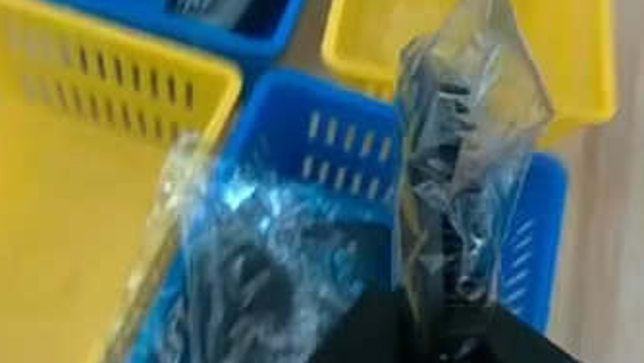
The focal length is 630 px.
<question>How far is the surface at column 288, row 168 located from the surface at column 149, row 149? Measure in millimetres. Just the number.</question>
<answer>60</answer>
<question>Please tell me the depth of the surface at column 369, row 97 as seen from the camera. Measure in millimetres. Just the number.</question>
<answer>220</answer>
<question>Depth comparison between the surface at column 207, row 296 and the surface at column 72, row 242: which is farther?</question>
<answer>surface at column 72, row 242</answer>
